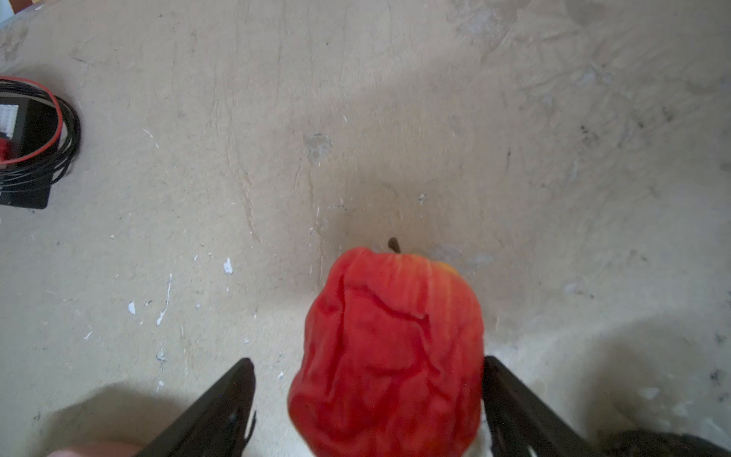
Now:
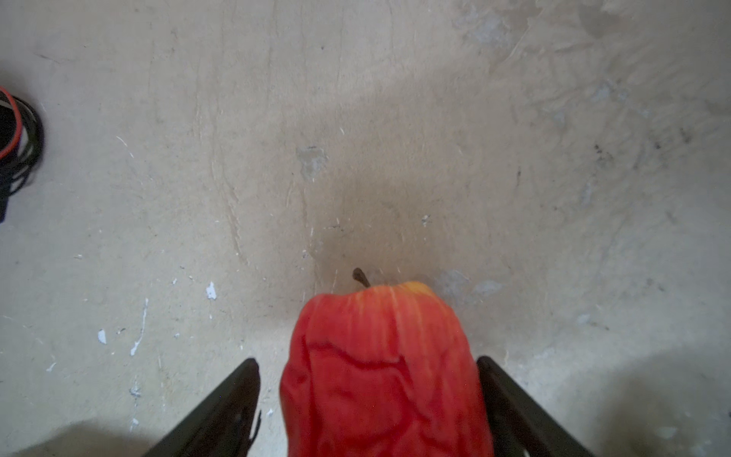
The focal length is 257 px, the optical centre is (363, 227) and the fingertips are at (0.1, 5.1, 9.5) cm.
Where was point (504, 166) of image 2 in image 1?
[495, 147]
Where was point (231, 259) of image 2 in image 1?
[246, 237]
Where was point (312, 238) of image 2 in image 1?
[318, 217]
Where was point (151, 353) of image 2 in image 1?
[175, 322]
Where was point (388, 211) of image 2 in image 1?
[387, 191]
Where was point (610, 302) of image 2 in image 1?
[595, 272]
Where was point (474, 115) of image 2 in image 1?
[467, 101]
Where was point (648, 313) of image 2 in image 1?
[632, 282]
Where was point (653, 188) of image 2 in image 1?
[637, 164]
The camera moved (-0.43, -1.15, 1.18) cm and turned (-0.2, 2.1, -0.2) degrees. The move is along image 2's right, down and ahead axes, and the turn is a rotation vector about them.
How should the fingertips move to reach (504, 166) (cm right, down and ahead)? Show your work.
Match in image 1: (495, 147)
Lens distortion: small
Without the rotation = (495, 147) rotated by (0.2, -2.1, 0.2) degrees = (484, 148)
Disparity in x = 484 - 504 = -20 px
Pixels from centre = 484 - 363 = 121 px
Depth = (focal length × move right - pixels from centre × move ahead) / disparity = (257 × (-0.43) - 121 × 1.18) / (-20) = (-110.51 - 142.78) / (-20) = -253.29 / (-20) = 12.7 cm
Right of the camera ≈ 7.0 cm
Down from the camera ≈ -2.8 cm
From the fingertips = (right, down, depth) - fingertips = (7.0, -2.8, 12.7) - (0.1, 5.1, 9.5) = (6.9, -7.9, 3.2) cm
Between the fingers? no
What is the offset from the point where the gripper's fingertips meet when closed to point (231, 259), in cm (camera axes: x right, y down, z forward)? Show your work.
Match in image 1: (246, 237)
Lens distortion: small
Without the rotation = (246, 237) rotated by (0.2, -2.1, 0.2) degrees = (234, 236)
Disparity in y = 236 - 259 = -23 px
Pixels from centre = 236 - 227 = 9 px
Depth = (focal length × move down - pixels from centre × move ahead) / disparity = (257 × (-1.15) - 9 × 1.18) / (-23) = (-295.55 - 10.62) / (-23) = -306.17 / (-23) = 13.3 cm
Right of the camera ≈ -6.9 cm
Down from the camera ≈ 1.5 cm
From the fingertips = (right, down, depth) - fingertips = (-6.9, 1.5, 13.3) - (0.1, 5.1, 9.5) = (-7.0, -3.6, 3.8) cm
Between the fingers? no
